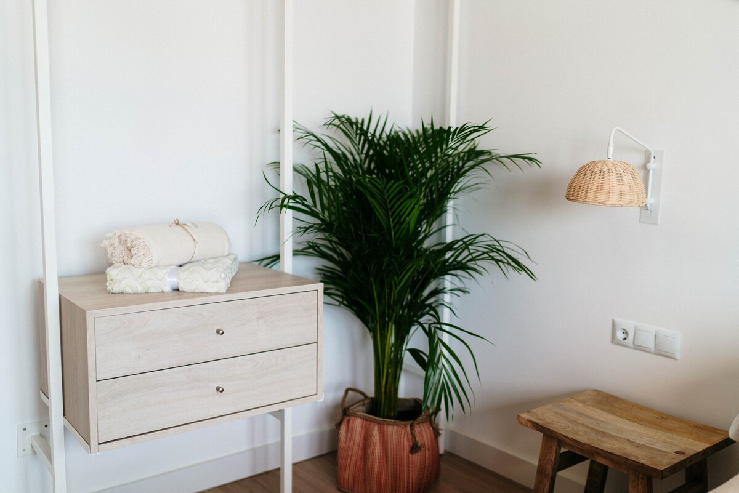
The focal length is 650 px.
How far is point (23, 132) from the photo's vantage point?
1.88 metres

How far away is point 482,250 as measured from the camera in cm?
253

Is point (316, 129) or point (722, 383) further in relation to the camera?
point (316, 129)

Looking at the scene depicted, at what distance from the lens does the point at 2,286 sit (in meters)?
1.89

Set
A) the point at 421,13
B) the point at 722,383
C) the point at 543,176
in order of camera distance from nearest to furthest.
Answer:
1. the point at 722,383
2. the point at 543,176
3. the point at 421,13

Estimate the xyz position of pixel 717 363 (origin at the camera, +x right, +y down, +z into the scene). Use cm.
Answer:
(100, 34, 187)

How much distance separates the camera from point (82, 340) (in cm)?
160

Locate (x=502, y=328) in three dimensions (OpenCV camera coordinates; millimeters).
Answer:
(508, 313, 2475)

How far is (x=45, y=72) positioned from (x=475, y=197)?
156 centimetres

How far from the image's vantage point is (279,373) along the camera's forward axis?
192 cm

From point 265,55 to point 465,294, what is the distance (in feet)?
3.95

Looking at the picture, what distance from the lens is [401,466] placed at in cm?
227

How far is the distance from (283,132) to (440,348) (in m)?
0.88

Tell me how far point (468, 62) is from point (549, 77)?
39cm

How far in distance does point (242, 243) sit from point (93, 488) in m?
0.95

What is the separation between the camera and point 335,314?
2646 mm

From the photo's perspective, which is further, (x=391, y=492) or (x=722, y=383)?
(x=391, y=492)

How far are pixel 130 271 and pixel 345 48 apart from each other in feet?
4.25

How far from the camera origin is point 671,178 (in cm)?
193

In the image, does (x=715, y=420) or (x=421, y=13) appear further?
(x=421, y=13)

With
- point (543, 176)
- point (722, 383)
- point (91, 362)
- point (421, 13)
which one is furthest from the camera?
point (421, 13)

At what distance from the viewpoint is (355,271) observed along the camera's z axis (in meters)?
2.31

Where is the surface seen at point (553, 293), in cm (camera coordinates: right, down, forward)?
(65, 17, 229)
